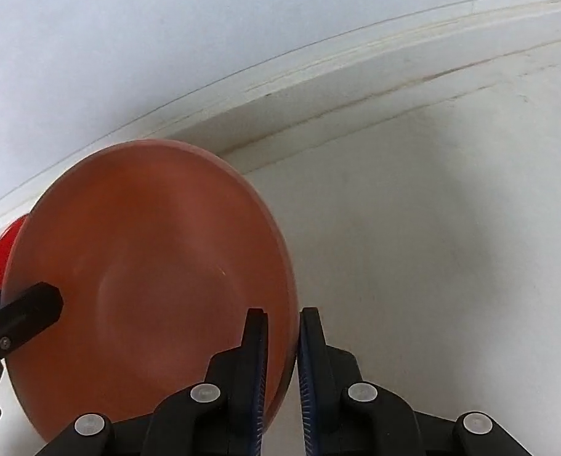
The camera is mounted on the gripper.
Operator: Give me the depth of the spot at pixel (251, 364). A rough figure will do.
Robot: 4 inches
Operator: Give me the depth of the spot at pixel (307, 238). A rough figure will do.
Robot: 10 inches
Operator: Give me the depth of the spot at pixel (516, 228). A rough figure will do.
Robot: 9 inches
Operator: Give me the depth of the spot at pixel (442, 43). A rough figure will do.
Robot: 11 inches
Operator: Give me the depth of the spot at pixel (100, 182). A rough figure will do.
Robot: 6 inches
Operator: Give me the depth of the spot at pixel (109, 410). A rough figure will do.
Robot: 5 inches
